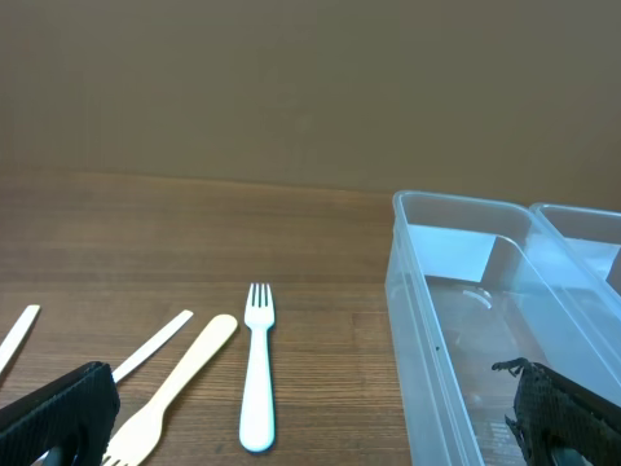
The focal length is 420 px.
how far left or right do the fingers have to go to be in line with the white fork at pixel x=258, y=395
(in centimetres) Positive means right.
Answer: -4.2
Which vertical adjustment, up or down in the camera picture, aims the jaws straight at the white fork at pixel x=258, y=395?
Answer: down
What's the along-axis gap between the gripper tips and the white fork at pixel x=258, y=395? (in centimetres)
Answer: 14.2
